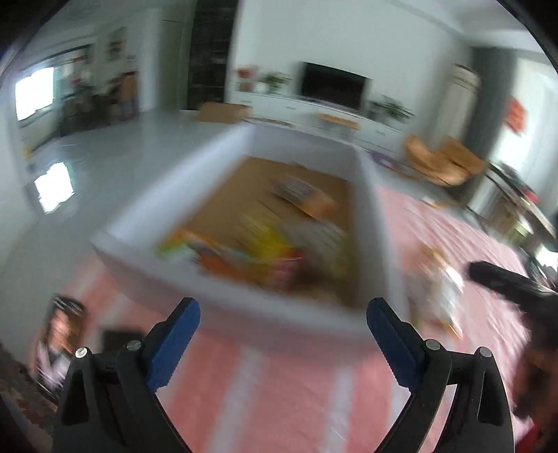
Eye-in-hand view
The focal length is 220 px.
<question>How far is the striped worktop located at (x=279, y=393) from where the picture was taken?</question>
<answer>17.7 centimetres.</answer>
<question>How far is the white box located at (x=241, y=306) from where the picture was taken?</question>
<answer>14.2 centimetres.</answer>
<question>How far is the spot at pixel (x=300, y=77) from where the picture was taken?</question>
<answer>223.5 centimetres.</answer>
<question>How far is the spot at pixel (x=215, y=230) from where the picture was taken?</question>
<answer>31.2 centimetres.</answer>
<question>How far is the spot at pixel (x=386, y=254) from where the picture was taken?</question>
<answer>20.8 centimetres.</answer>
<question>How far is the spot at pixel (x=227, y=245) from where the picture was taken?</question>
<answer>29.2 centimetres.</answer>
